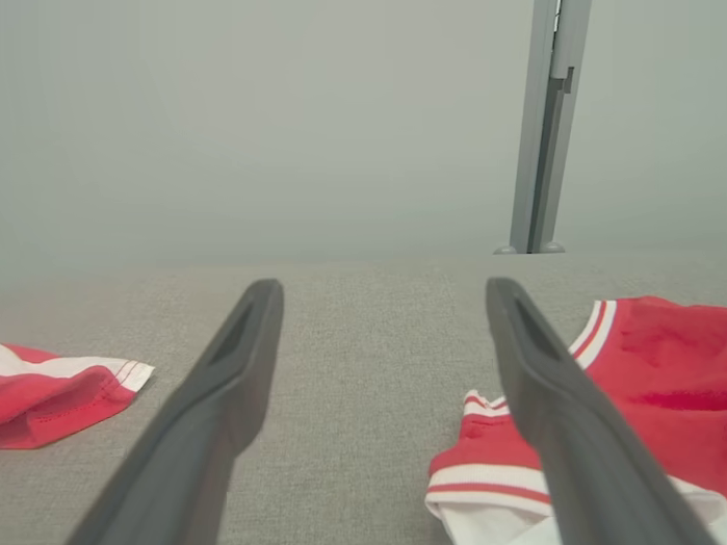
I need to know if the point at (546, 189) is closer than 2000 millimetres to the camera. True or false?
true
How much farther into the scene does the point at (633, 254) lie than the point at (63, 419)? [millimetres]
roughly 167 millimetres
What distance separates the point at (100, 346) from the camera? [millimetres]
roughly 363 millimetres
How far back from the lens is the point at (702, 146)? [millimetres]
roughly 694 millimetres
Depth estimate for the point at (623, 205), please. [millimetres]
roughly 745 millimetres
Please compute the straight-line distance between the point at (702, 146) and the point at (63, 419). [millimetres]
roughly 807 millimetres
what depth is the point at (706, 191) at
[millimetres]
roughly 729 millimetres
